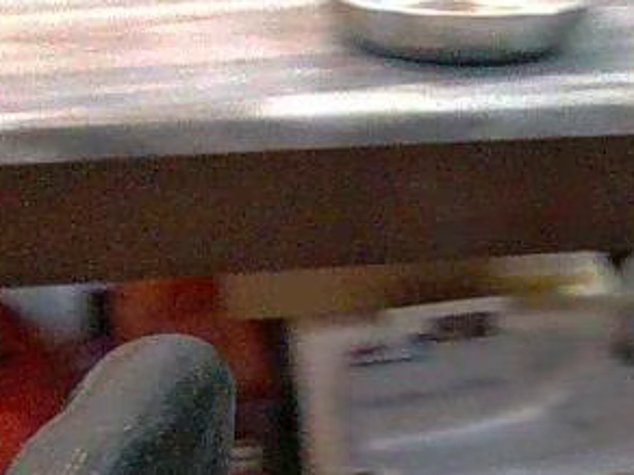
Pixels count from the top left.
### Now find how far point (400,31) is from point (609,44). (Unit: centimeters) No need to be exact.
Roughly 11 cm.

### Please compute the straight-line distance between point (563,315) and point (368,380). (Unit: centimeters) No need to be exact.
Roughly 25 cm.

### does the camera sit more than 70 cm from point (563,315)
Yes.

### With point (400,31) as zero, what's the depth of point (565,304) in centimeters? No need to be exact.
Roughly 59 cm.

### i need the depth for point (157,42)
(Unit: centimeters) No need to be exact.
Roughly 48 cm.

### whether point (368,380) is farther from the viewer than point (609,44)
Yes.

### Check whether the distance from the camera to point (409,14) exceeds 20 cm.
Yes.

